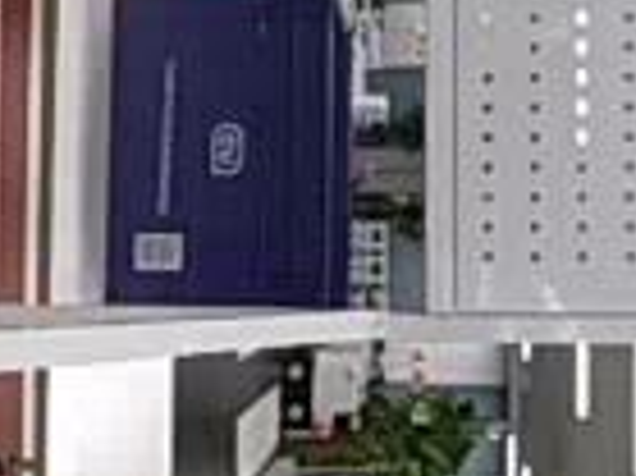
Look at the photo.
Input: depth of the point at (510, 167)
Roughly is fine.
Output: about 54 cm
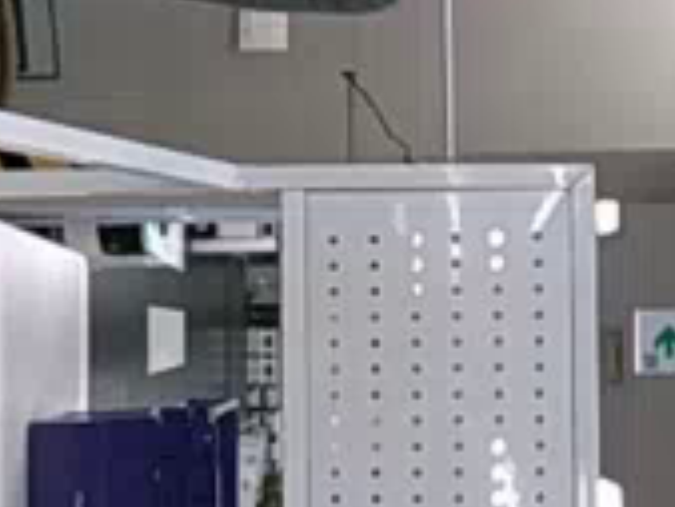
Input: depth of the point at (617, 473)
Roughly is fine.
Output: about 399 cm
